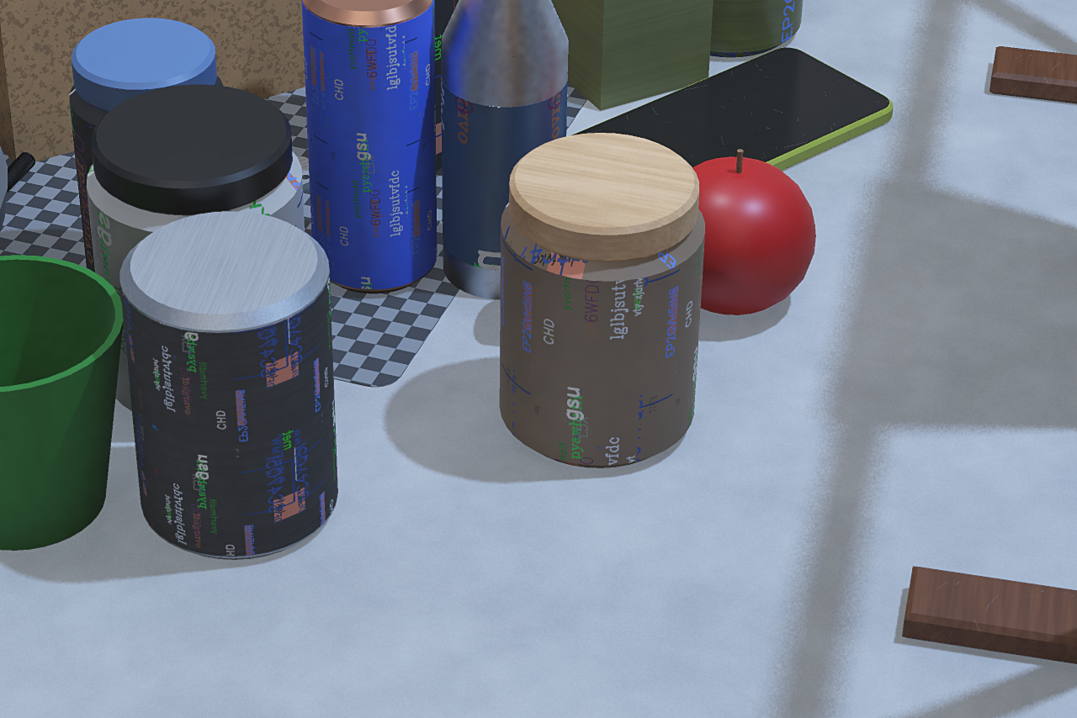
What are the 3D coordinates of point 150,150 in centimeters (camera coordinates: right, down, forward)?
(-14.5, -7.8, 97.7)

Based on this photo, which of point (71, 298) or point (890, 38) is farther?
point (890, 38)

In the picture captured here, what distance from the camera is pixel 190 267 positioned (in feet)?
3.03

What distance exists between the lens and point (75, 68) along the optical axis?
1037 mm

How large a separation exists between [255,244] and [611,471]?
171 mm

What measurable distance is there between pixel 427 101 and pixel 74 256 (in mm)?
177

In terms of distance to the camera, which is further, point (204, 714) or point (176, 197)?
point (176, 197)

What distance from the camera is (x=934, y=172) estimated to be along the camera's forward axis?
119.4 cm

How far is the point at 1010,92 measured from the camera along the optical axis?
1.25 metres

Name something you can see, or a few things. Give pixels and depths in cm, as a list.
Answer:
- can (231, 383): 91.3 cm

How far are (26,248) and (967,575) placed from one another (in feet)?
1.44

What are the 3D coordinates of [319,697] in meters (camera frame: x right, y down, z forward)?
(-0.076, 0.117, 0.906)

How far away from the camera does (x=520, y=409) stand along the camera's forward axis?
3.303 ft

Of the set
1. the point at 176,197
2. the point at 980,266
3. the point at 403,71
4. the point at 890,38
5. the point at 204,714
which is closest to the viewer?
the point at 204,714

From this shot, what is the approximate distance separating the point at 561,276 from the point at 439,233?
197 mm

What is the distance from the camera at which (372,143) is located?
105.9cm

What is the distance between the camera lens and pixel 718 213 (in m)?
1.06

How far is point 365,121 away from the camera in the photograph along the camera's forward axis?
1.05 metres
